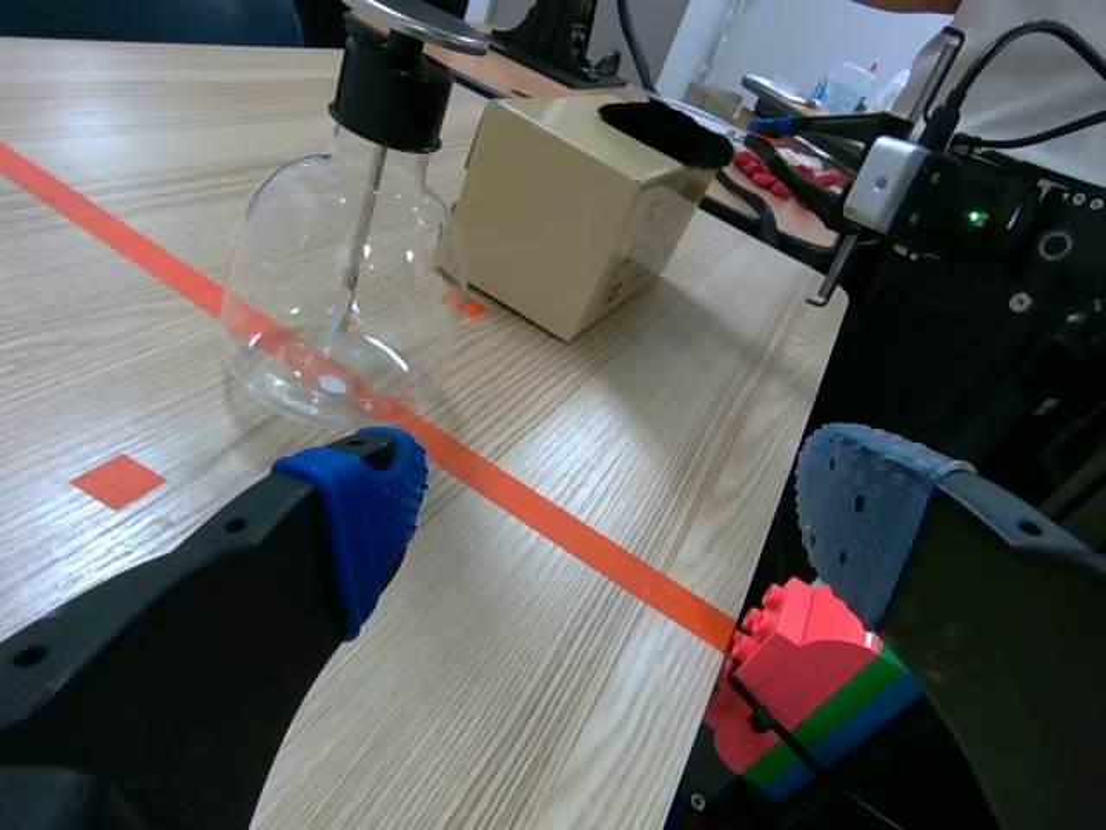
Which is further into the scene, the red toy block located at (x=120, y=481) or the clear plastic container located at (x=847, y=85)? the clear plastic container
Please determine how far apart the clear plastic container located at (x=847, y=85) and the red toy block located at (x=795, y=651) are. 201.1 cm
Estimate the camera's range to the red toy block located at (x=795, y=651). 23.8 cm
